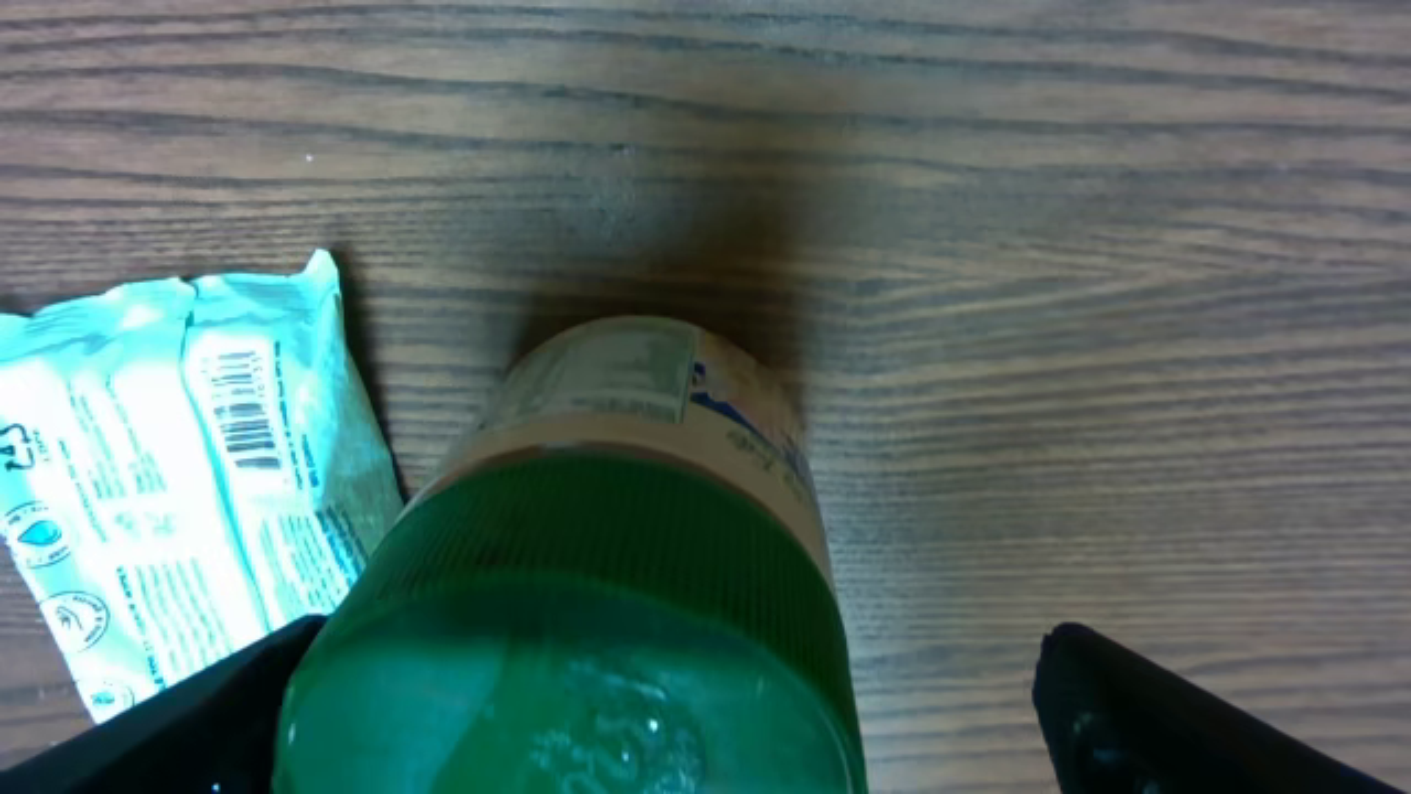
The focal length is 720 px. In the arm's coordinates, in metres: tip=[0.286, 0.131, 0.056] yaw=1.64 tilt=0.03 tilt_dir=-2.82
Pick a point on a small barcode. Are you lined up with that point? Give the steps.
Small barcode: pixel (232, 371)
Where the gripper would land: (702, 440)
Offset right in the image ~ -0.089 m
Offset up in the image ~ 0.019 m
Image right, in the arm's axes = (cos(yaw), sin(yaw)) = (cos(1.64), sin(1.64)) = (-0.069, 0.998)
Image up, in the arm's axes = (-sin(yaw), cos(yaw)) = (-0.998, -0.069)
Move = offset right * image right + offset up * image up = -0.089 * (-0.069, 0.998) + 0.019 * (-0.998, -0.069) = (-0.013, -0.090) m
Goal = tip + move = (0.286, 0.131) + (-0.013, -0.090) = (0.273, 0.041) m
Distance to move = sqrt((-0.013)**2 + (-0.090)**2) = 0.091 m
Lined up (within 0.02 m)? 0.091 >= 0.02, so no
